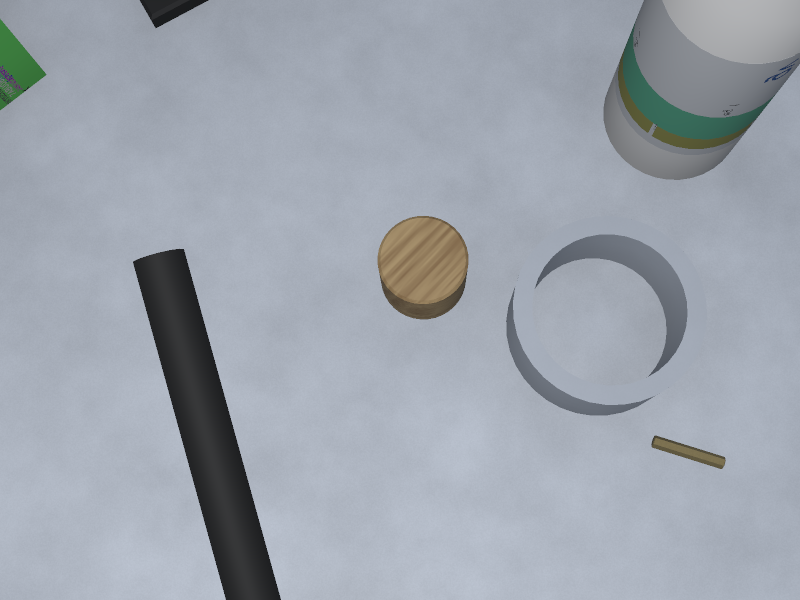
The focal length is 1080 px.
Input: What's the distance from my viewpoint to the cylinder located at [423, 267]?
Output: About 0.543 m
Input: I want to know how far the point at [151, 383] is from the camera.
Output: About 0.577 m
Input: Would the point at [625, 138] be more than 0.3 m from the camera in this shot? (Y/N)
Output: Y
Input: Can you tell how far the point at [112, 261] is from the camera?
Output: About 0.592 m
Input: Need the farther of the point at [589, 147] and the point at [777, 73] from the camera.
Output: The point at [589, 147]
